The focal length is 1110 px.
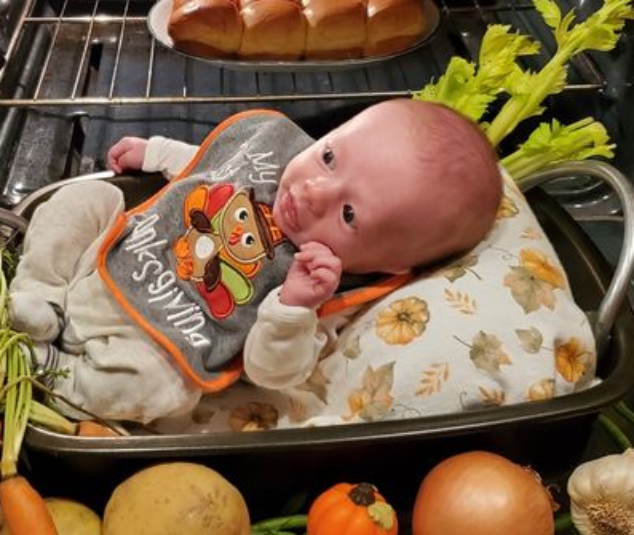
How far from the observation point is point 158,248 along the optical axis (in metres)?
1.09

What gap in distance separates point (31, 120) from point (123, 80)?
0.48 ft

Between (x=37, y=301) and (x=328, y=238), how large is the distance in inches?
10.9

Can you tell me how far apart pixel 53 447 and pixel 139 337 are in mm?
153

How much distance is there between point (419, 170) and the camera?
999 mm

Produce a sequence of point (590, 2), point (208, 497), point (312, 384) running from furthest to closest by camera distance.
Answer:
point (590, 2) > point (312, 384) > point (208, 497)

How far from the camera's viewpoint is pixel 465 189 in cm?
102

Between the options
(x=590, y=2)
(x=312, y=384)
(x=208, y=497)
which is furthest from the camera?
(x=590, y=2)

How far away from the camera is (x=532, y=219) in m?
1.13

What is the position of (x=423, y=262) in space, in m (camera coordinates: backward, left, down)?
(-1.08, -0.10, 0.00)

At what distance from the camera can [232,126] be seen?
1.20 metres

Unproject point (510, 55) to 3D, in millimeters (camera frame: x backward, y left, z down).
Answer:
(-1241, -219, -240)

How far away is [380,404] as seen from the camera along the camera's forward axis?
102 centimetres

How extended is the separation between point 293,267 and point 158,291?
0.47 feet

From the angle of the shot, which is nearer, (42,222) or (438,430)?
(438,430)

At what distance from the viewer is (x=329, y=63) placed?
60.0 inches

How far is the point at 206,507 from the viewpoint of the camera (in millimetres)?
911

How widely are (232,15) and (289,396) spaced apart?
634 mm

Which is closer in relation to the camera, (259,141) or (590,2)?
(259,141)

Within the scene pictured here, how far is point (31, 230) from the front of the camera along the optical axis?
1108 millimetres

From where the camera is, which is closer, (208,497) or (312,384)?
(208,497)

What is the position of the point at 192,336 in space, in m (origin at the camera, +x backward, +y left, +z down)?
(-1.04, 0.12, 0.06)

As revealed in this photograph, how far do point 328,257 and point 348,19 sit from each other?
62cm
